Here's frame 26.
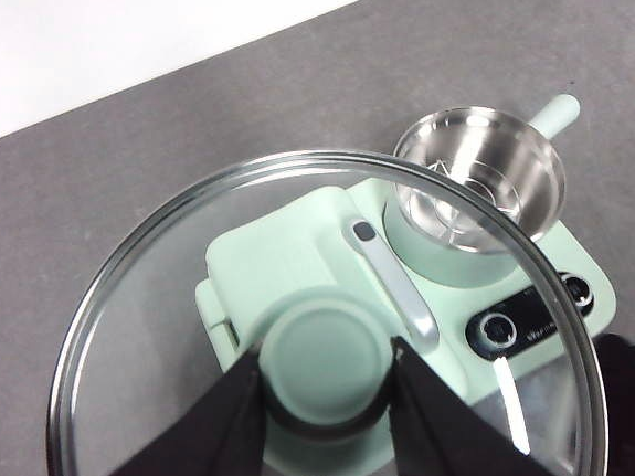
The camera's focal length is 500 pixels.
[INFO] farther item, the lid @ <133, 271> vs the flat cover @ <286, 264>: the flat cover
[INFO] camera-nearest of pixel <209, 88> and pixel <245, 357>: pixel <245, 357>
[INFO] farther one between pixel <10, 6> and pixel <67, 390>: pixel <10, 6>
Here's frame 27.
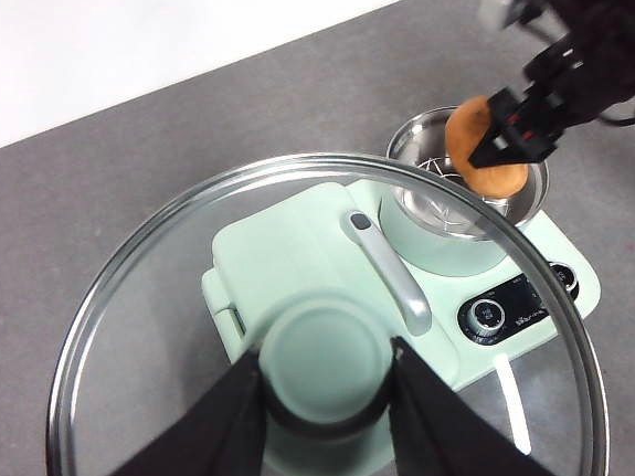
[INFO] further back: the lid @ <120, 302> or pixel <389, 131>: pixel <389, 131>
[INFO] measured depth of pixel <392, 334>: 11.9 cm
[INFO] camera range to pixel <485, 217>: 16.6 cm
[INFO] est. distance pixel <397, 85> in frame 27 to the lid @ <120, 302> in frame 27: 65.2 cm
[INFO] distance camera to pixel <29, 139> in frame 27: 71.3 cm
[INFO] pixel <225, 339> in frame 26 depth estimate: 46.0 cm
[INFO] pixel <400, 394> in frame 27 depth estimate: 10.1 cm
